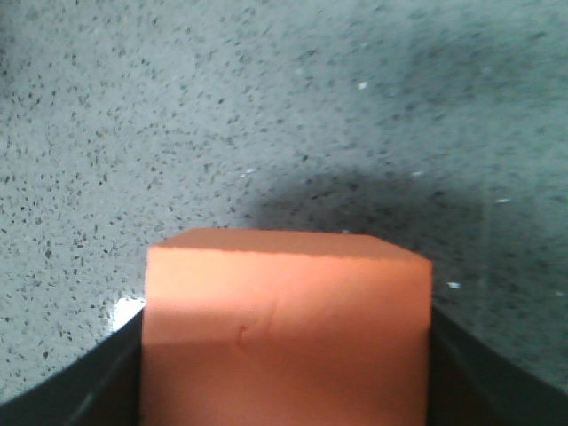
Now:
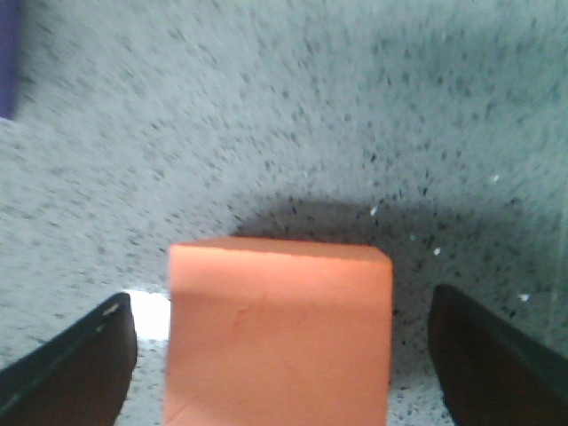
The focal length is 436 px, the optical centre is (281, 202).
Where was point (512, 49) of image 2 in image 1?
[432, 49]
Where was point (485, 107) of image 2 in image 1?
[408, 105]
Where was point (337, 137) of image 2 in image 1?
[271, 137]
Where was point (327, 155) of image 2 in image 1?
[263, 155]
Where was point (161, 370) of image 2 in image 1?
hidden
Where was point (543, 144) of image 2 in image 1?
[463, 138]
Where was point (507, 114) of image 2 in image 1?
[428, 110]
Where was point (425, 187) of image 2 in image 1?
[355, 182]
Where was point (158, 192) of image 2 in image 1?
[102, 194]
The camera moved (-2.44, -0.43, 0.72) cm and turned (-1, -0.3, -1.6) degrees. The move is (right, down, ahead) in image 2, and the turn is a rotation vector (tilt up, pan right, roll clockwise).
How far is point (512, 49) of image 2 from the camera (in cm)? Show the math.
In image 1: (432, 49)
Lens distortion: small
Corrected for the turn = (432, 49) rotated by (1, 0.3, 1.6) degrees = (440, 44)
Parallax in x = 440 − 512 = -72 px
Pixels from centre = 440 − 281 = 159 px
Depth = (focal length × move right − pixels from centre × move ahead) ÷ parallax = (436 × (-2.44) − 159 × 0.72) ÷ (-72) = (-1063.84 − 114.48) ÷ (-72) = -1178.32 ÷ (-72) = 16.4 cm
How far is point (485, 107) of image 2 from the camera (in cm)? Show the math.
In image 1: (408, 105)
Lens distortion: small
Corrected for the turn = (408, 105) rotated by (1, 0.3, 1.6) degrees = (414, 100)
Parallax in x = 414 − 485 = -71 px
Pixels from centre = 414 − 281 = 133 px
Depth = (focal length × move right − pixels from centre × move ahead) ÷ parallax = (436 × (-2.44) − 133 × 0.72) ÷ (-71) = (-1063.84 − 95.76) ÷ (-71) = -1159.6 ÷ (-71) = 16.3 cm
